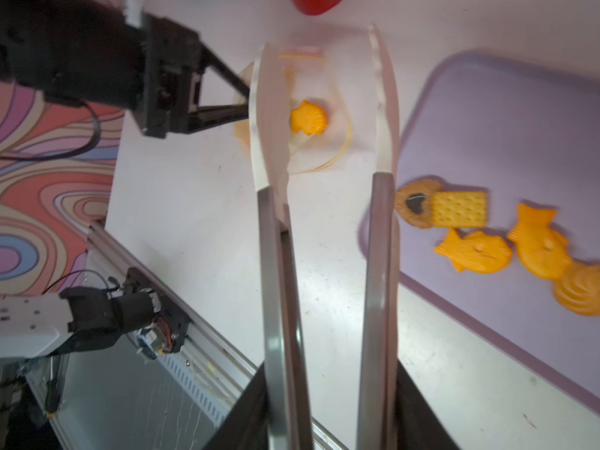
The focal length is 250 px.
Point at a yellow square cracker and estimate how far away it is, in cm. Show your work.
Pixel: (458, 208)
Opposite edges: (459, 192), (459, 227)
Apparent span = 227 − 192 = 35 px
Actual span ≈ 3.3 cm
Distance = focal length × actual span / apparent span = 250 × 3.3 / 35 = 23.6 cm
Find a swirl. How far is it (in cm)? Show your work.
Pixel: (586, 291)
Opposite edges: (583, 315), (590, 265)
Apparent span = √((590 − 583)² + (315 − 265)²) = 50 px
Actual span ≈ 4.0 cm
Distance = focal length × actual span / apparent span = 250 × 4.0 / 50 = 20.0 cm
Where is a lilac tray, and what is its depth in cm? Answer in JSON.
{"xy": [573, 143], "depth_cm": 22.1}
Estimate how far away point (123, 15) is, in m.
0.171
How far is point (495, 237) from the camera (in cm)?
23.9
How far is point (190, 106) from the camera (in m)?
0.197
